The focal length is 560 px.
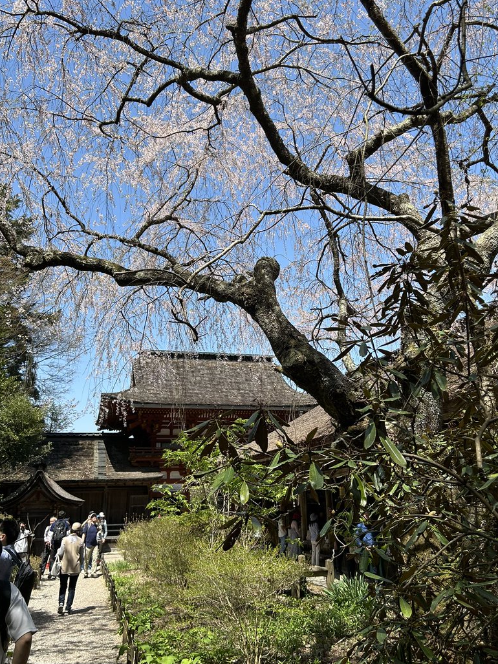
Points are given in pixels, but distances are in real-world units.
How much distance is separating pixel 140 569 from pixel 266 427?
1078 cm

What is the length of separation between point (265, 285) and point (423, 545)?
2332mm

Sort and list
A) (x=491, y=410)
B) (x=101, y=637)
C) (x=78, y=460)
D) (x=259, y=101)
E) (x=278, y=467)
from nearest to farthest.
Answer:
(x=278, y=467), (x=491, y=410), (x=259, y=101), (x=101, y=637), (x=78, y=460)

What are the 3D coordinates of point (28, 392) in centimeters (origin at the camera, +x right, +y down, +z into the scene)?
(-813, 221, 2083)

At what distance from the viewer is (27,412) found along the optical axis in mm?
17549

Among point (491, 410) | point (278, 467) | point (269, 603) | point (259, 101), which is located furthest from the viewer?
point (269, 603)

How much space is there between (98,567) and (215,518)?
9104 millimetres

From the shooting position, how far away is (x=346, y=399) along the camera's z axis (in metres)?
4.05

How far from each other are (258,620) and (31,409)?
14.3 meters

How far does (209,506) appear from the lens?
24.4 ft

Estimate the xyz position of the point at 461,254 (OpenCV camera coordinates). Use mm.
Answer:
(814, -297, 2148)

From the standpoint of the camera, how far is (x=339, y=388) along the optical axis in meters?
4.07

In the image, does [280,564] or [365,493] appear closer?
[365,493]

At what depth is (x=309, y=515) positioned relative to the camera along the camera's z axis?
12487mm

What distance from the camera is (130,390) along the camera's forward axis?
17.6 metres

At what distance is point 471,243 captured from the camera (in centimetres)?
224

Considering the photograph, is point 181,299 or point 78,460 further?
point 78,460

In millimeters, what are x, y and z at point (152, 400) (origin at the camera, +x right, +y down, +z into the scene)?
(-3029, 2148, 17719)

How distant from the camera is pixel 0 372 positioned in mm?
8162

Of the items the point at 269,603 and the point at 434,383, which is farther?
the point at 269,603

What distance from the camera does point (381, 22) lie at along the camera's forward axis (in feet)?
13.6

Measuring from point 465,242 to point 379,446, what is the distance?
2.78 feet

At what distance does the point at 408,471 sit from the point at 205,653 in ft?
13.5
